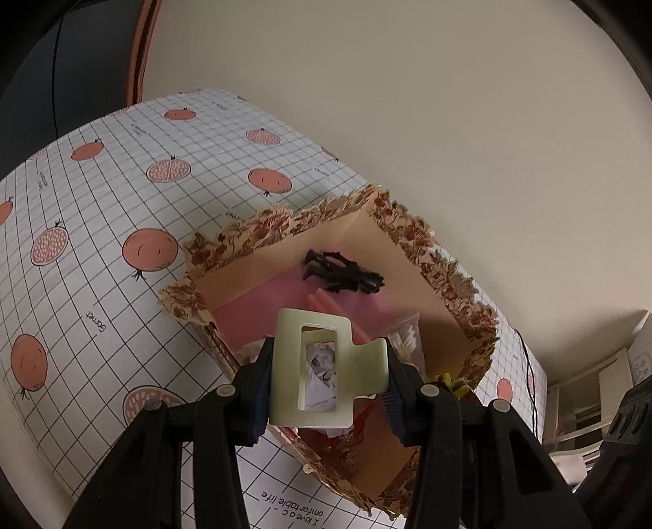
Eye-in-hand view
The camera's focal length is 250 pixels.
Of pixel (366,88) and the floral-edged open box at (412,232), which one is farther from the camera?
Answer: Pixel (366,88) is further.
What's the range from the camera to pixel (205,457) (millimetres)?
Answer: The camera is 47 millimetres from pixel (205,457).
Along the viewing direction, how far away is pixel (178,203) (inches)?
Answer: 11.0 inches or so.
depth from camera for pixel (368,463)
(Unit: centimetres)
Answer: The depth is 19.2 centimetres.
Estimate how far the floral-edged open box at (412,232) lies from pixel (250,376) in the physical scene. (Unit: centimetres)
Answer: Somewhere around 24.1 centimetres.
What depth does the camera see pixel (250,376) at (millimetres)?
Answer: The camera is 84 millimetres from pixel (250,376).
